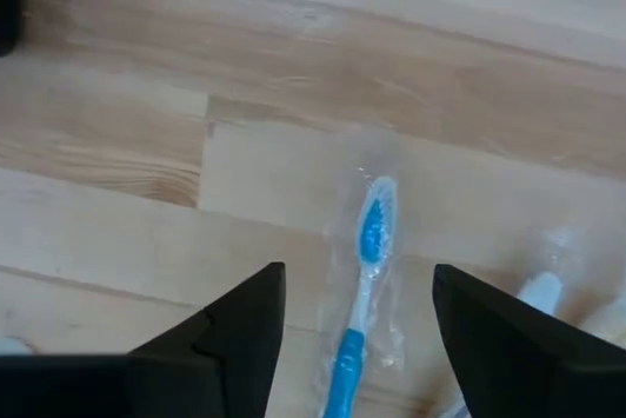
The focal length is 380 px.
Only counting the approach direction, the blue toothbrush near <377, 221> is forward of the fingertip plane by 3.8 centimeters.
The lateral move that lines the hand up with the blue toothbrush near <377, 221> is 0.9 centimeters right.
